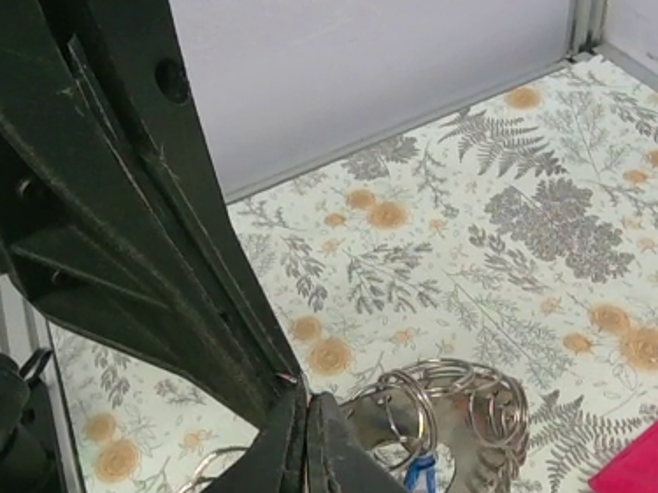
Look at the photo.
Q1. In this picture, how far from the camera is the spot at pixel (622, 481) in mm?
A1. 457 millimetres

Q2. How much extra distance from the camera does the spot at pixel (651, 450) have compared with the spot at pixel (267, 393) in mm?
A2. 323 millimetres

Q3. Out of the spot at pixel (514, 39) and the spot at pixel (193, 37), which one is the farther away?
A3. the spot at pixel (514, 39)

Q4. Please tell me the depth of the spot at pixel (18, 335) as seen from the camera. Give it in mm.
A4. 675 millimetres

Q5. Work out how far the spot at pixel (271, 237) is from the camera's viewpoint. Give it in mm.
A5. 719 millimetres

